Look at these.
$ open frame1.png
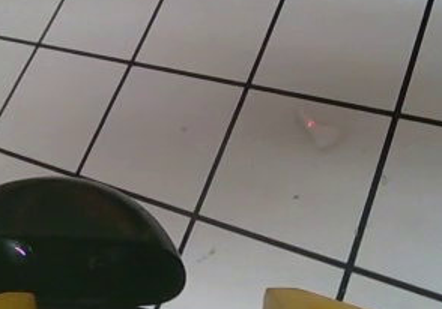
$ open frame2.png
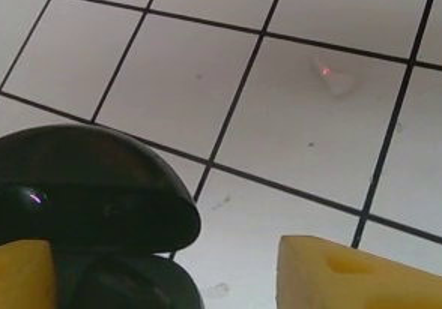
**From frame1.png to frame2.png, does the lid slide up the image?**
yes

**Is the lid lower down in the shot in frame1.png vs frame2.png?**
yes

